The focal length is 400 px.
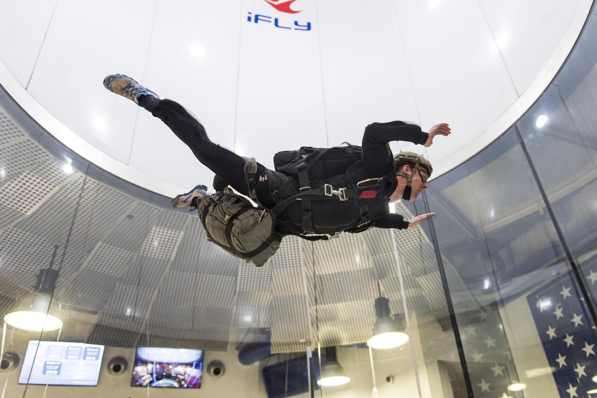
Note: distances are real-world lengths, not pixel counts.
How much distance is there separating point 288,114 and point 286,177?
2.06 metres

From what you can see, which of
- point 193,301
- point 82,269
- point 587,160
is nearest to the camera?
point 587,160

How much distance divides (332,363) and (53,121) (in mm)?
3404

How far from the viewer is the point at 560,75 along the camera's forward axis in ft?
8.80

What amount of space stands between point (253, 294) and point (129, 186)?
1.67m

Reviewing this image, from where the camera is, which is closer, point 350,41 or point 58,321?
point 58,321

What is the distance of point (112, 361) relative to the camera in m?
3.88

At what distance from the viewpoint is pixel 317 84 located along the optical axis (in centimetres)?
399

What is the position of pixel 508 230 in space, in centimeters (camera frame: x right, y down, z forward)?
(162, 24, 311)

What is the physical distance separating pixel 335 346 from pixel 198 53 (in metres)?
3.24

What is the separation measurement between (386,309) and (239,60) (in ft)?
9.22

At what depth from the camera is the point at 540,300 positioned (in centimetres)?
278

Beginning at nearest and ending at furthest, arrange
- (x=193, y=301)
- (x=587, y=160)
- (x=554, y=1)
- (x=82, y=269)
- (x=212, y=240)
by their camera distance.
(x=212, y=240)
(x=587, y=160)
(x=554, y=1)
(x=82, y=269)
(x=193, y=301)

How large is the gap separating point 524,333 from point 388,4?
3.15 meters

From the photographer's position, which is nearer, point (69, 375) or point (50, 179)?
point (50, 179)

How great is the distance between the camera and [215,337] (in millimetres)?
4426

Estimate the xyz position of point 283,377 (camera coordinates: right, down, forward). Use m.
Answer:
(-0.16, 1.94, 4.39)

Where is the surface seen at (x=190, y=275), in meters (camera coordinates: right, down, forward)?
(-1.07, 0.76, 3.99)

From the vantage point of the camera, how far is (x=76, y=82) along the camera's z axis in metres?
3.12

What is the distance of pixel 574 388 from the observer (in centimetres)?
247

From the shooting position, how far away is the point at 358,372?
4.15 metres

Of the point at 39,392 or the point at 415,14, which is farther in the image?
the point at 415,14

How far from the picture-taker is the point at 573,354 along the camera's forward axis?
2.51 metres
